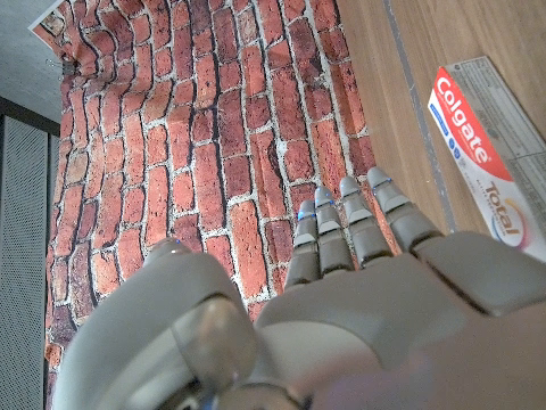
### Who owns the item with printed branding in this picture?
The photo can't show who owns it, so I can't tell.

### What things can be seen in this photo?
Robot hand, brick-print sheet, Colgate box, wood-look surface, grey perforated panel

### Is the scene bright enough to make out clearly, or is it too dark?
It is bright enough to make things out clearly.

### Is the toothpaste box located at (528, 194) more remote from the camera than the spot at pixel (58, 272)? (Y/N)
N

### Find the depth of the spot at pixel (526, 31). Roughly is fine.
12 cm

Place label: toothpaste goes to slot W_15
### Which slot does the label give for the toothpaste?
The label gives slot W_15 for the toothpaste.

### What depth would a depth sensor at the camera report for the spot at pixel (140, 72)? Roughly is fine.
82 cm

### Camera-to-spot at pixel (47, 23) range? Roughly is fine.
94 cm

